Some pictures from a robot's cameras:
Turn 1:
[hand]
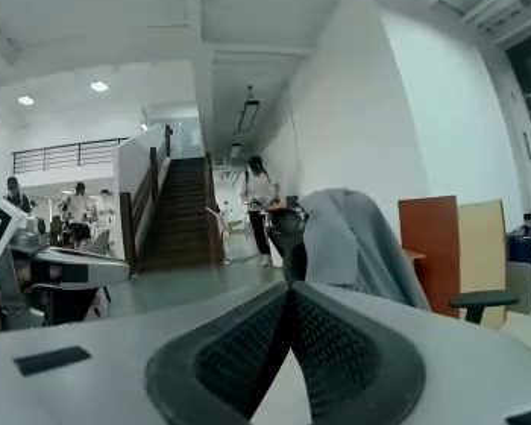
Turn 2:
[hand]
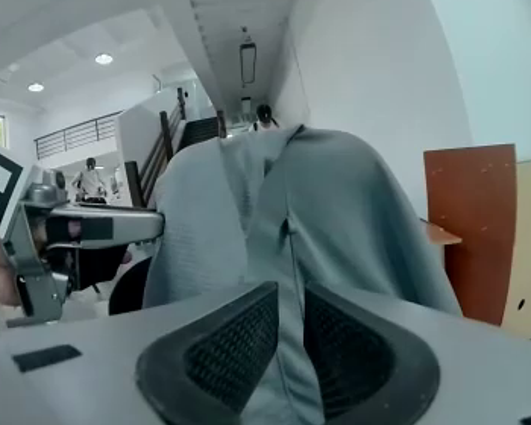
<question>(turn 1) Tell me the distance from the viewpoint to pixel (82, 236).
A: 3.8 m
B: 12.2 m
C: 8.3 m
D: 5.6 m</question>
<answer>A: 3.8 m</answer>
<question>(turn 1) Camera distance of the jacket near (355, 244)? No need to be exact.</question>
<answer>0.5 m</answer>
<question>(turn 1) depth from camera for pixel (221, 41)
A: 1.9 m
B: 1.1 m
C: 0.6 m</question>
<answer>A: 1.9 m</answer>
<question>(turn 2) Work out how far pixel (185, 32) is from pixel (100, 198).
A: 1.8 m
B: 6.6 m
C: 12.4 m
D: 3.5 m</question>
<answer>D: 3.5 m</answer>
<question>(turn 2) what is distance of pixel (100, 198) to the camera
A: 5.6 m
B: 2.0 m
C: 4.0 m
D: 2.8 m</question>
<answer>C: 4.0 m</answer>
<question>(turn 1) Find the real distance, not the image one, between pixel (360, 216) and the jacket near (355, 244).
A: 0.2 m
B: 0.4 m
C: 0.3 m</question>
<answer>A: 0.2 m</answer>
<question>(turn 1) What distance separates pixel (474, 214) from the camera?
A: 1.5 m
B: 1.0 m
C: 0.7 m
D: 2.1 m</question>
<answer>B: 1.0 m</answer>
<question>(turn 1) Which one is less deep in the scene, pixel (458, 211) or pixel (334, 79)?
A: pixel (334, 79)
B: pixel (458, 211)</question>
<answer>B: pixel (458, 211)</answer>
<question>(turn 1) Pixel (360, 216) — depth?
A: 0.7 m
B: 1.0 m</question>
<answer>A: 0.7 m</answer>
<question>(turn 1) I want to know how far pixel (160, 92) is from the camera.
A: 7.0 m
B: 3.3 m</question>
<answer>A: 7.0 m</answer>
